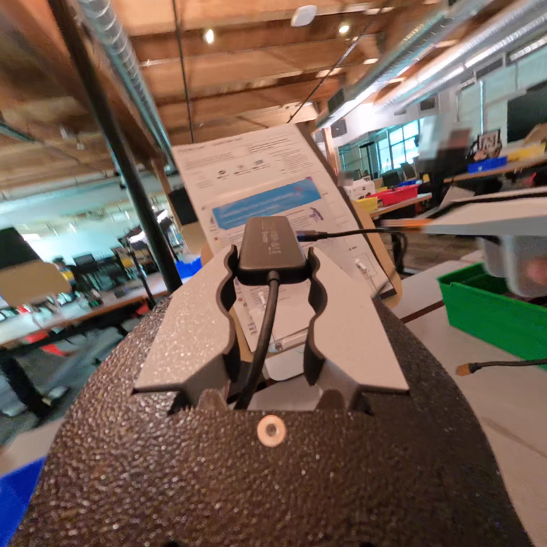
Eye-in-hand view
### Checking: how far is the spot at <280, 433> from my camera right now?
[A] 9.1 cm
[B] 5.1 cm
[B] 5.1 cm

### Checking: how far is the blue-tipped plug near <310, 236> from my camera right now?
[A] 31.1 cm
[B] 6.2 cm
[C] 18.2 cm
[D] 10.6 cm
[C] 18.2 cm

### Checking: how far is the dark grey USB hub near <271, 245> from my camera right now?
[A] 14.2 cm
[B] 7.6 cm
[A] 14.2 cm

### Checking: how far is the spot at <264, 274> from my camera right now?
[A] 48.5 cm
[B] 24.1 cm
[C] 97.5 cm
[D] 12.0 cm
[D] 12.0 cm

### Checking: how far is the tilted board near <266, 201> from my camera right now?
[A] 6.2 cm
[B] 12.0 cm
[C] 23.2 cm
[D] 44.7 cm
[D] 44.7 cm

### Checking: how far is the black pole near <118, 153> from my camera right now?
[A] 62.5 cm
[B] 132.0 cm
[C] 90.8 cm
[A] 62.5 cm

